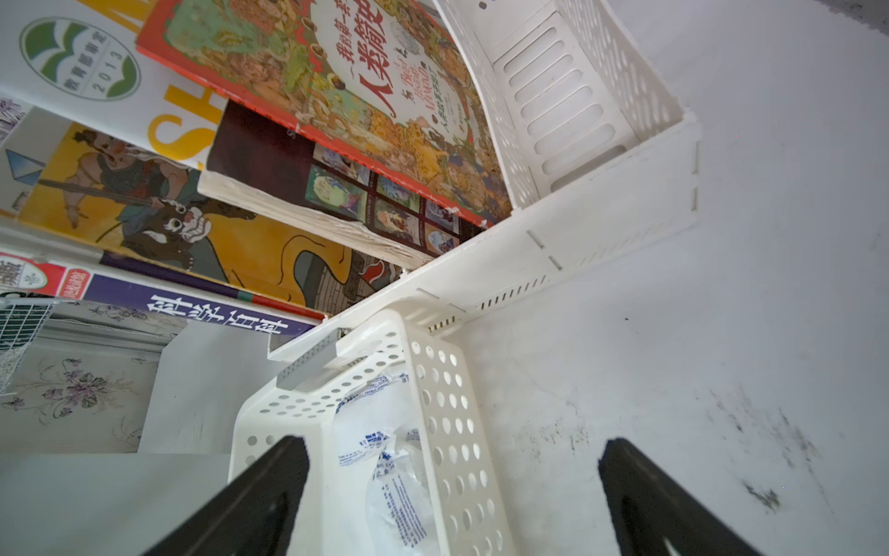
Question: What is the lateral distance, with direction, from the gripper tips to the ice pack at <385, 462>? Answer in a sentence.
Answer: The left/right displacement of the ice pack at <385, 462> relative to the tool tip is 46 mm to the left.

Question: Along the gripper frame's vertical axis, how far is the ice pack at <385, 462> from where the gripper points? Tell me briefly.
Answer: Go 123 mm down.

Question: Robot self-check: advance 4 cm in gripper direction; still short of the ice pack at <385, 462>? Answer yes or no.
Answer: Yes

